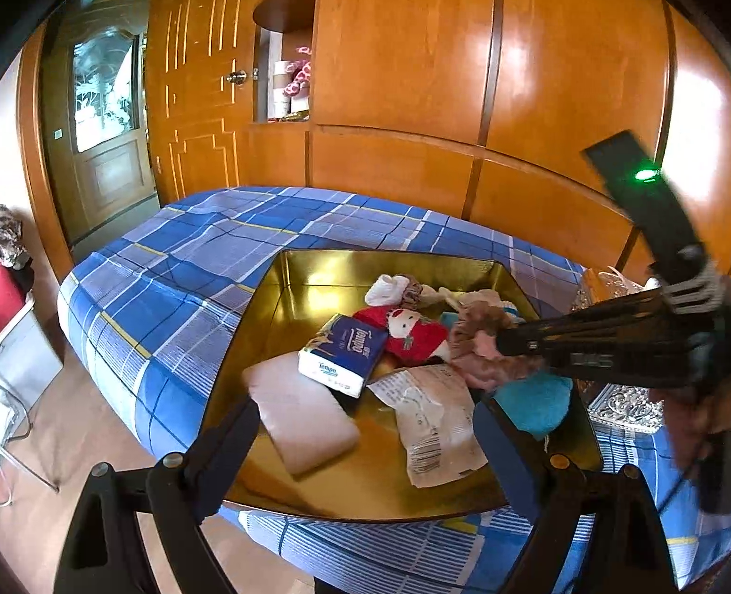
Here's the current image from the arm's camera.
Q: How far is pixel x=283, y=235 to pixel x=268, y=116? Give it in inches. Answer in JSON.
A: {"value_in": 39.0}
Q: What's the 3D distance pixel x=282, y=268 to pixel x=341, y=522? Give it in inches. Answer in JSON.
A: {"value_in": 11.0}
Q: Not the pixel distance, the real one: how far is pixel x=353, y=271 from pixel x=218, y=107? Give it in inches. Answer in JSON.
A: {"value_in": 50.2}
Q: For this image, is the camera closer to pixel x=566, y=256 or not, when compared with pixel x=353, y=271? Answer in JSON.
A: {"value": false}
